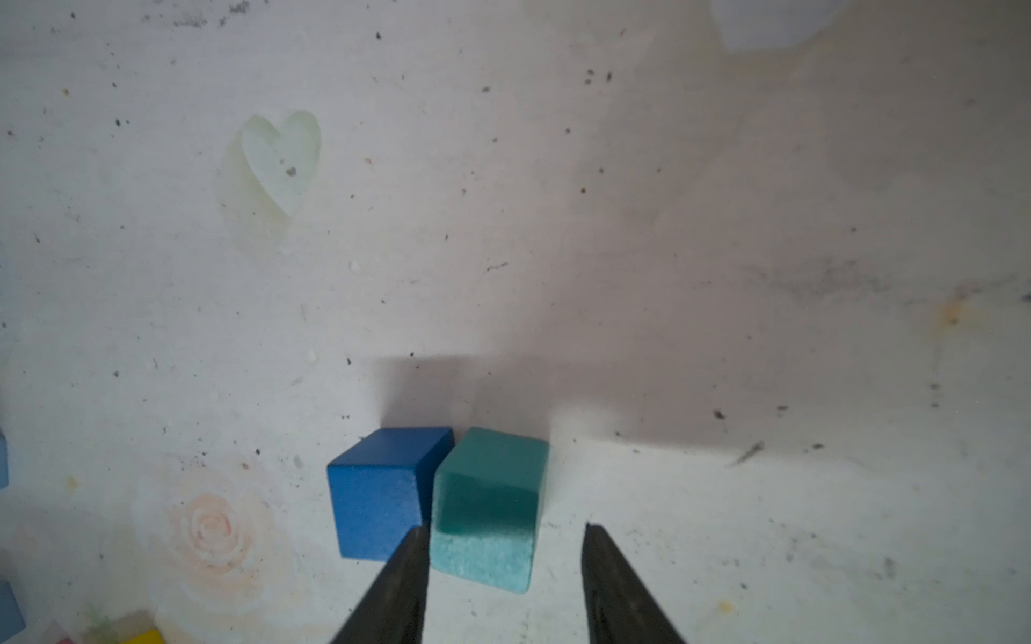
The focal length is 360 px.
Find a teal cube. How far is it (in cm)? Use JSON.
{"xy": [490, 502], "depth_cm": 9.7}
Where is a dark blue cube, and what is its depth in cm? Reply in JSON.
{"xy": [379, 490], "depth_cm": 10.6}
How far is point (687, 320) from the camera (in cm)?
10.8
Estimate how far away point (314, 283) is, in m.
0.134
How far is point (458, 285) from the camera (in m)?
0.122
